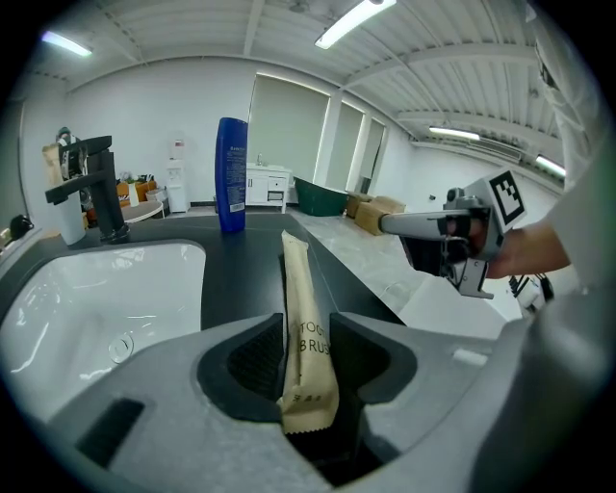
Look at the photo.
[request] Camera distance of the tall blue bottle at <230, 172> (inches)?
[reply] 7.6 inches
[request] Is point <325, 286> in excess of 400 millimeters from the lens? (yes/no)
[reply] no
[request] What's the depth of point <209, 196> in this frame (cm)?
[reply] 236.6 centimeters
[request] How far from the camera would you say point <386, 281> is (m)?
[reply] 1.464 meters
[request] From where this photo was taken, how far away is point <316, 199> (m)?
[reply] 2.596 meters
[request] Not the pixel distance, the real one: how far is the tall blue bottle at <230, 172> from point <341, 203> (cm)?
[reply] 299.3 centimeters
